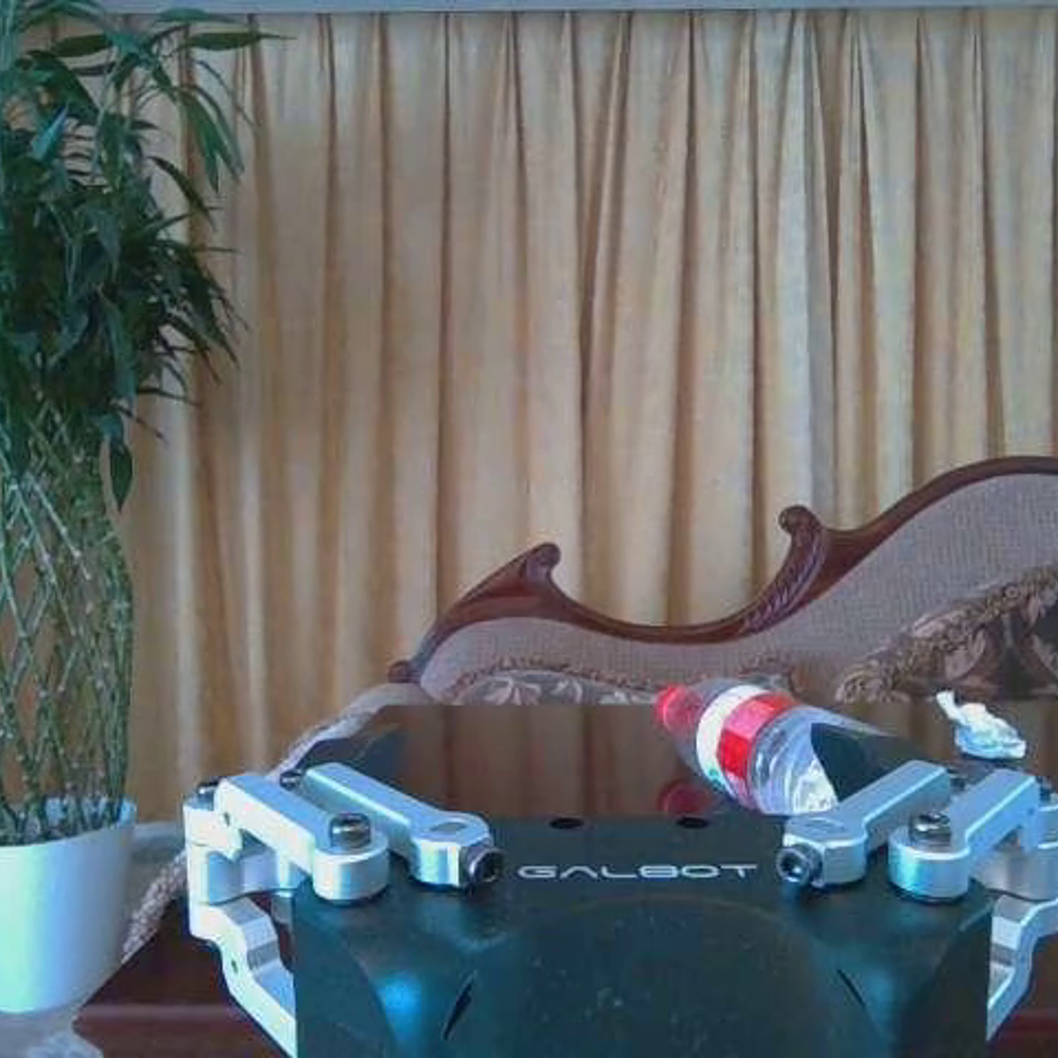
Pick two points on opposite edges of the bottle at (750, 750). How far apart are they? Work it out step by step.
True size ~ 6.3 cm
Edge pixels: (730, 798), (776, 691)
Size in pixels = sqrt((776 - 730)**2 + (798 - 691)**2) = 116 px
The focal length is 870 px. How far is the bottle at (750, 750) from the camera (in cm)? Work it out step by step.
Depth = focal length * true size / size in pixels = 870 * 6.3 / 116 = 47.2 cm
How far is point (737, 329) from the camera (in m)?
2.364
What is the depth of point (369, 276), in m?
2.353
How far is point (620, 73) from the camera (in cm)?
234.9
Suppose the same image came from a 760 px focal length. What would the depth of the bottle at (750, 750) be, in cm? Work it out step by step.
Depth = focal length * true size / size in pixels = 760 * 6.3 / 116 = 41.3 cm
